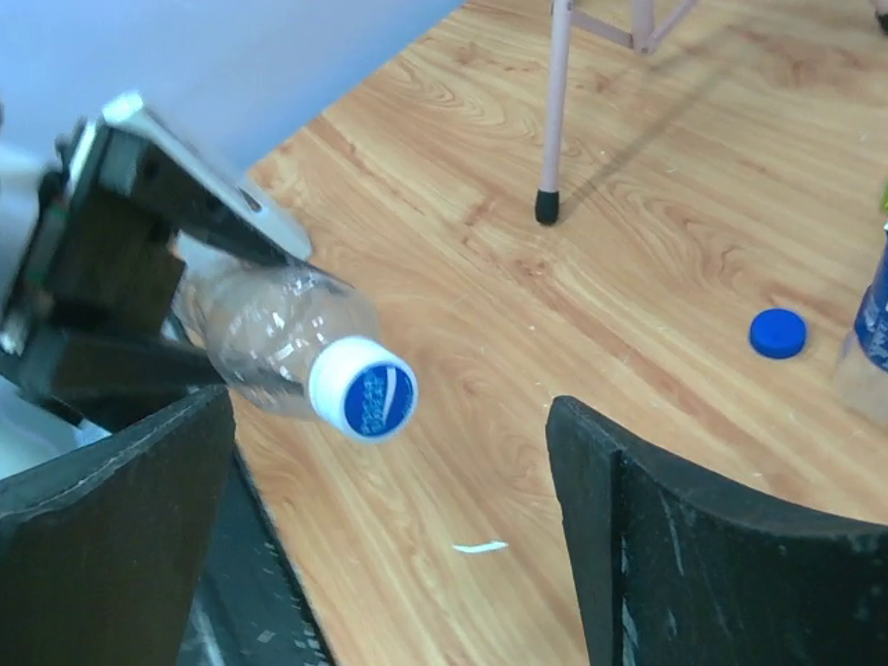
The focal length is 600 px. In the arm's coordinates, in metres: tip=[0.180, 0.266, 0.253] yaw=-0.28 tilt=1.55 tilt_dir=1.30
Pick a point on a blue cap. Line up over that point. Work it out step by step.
Blue cap: pixel (779, 333)
Going straight down, the gripper lands at: (565, 615)
Offset right in the picture: about 0.153 m
Offset up in the picture: about 0.138 m
Picture right, in the arm's axes = (cos(yaw), sin(yaw)) = (cos(-0.28), sin(-0.28)) = (0.961, -0.276)
Picture up, in the arm's axes = (-sin(yaw), cos(yaw)) = (0.276, 0.961)
Move = offset right * picture right + offset up * picture up = 0.153 * (0.961, -0.276) + 0.138 * (0.276, 0.961) = (0.185, 0.090) m
New position = tip + move = (0.180, 0.266) + (0.185, 0.090) = (0.365, 0.356) m
Length of the move = sqrt(0.185^2 + 0.090^2) = 0.206 m
Lined up to begin with (within 0.02 m)? 0.206 >= 0.02, so no
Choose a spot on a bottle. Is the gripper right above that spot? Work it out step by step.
Bottle: pixel (285, 326)
Going straight down, the gripper lands at: (565, 615)
Offset right in the picture: about -0.051 m
Offset up in the picture: about 0.055 m
Picture right, in the arm's axes = (cos(yaw), sin(yaw)) = (cos(-0.28), sin(-0.28)) = (0.961, -0.276)
Picture up, in the arm's axes = (-sin(yaw), cos(yaw)) = (0.276, 0.961)
Move = offset right * picture right + offset up * picture up = -0.051 * (0.961, -0.276) + 0.055 * (0.276, 0.961) = (-0.034, 0.067) m
New position = tip + move = (0.180, 0.266) + (-0.034, 0.067) = (0.146, 0.333) m
Length of the move = sqrt((-0.034)^2 + 0.067^2) = 0.075 m
Lined up (within 0.02 m)? 0.075 >= 0.02, so no
